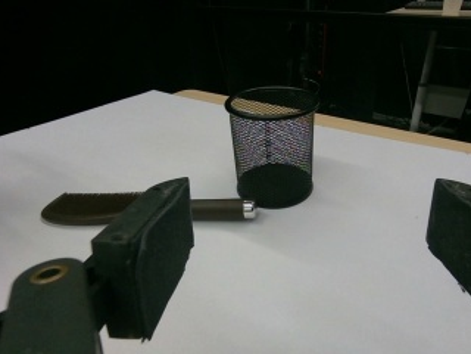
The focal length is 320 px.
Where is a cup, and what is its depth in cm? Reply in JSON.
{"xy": [283, 188], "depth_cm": 31.0}
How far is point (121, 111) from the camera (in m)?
0.57
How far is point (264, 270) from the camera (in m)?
0.25
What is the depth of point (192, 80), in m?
1.55
